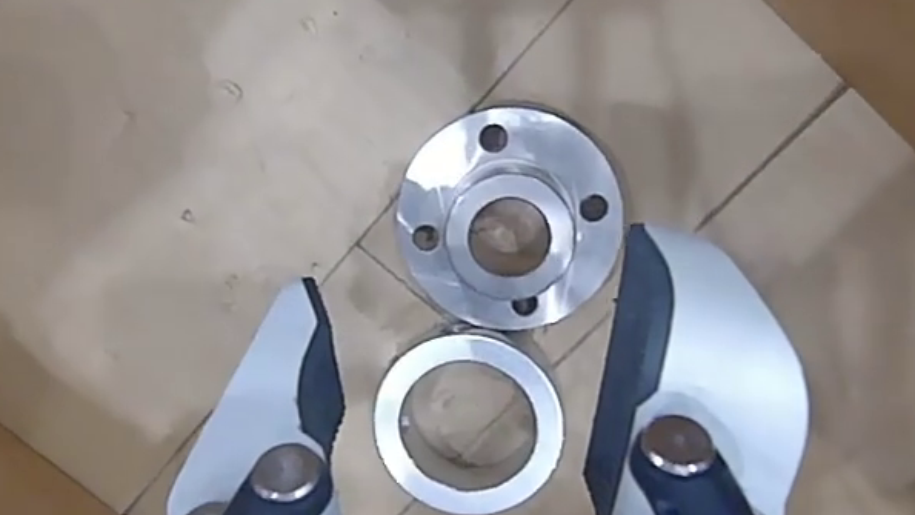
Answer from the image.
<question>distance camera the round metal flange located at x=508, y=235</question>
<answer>It's about 0.199m away.</answer>
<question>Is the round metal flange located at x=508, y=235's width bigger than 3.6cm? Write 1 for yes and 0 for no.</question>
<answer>1</answer>
